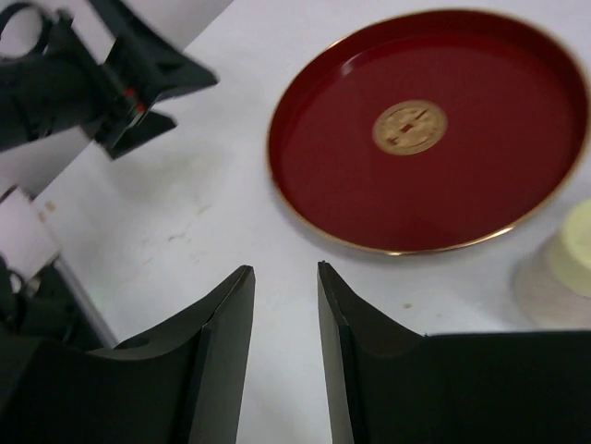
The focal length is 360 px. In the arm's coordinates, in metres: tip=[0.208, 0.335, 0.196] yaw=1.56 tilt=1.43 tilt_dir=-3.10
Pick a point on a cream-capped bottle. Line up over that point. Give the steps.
Cream-capped bottle: at (571, 254)
Where the gripper would land: (365, 355)
Gap right in the picture ≈ 0.126 m
Gap up in the picture ≈ 0.018 m
Picture right, in the arm's axes = (cos(yaw), sin(yaw)) = (cos(1.56), sin(1.56)) = (0.011, 1.000)
Picture up, in the arm's axes = (-sin(yaw), cos(yaw)) = (-1.000, 0.011)
Move = gap right * picture right + gap up * picture up = 0.126 * (0.011, 1.000) + 0.018 * (-1.000, 0.011) = (-0.017, 0.126) m
Goal = tip + move = (0.208, 0.335) + (-0.017, 0.126) = (0.191, 0.461) m
Length of the move = sqrt((-0.017)^2 + 0.126^2) = 0.127 m
Lined up before the move (within 0.02 m)? 0.127 >= 0.02, so no
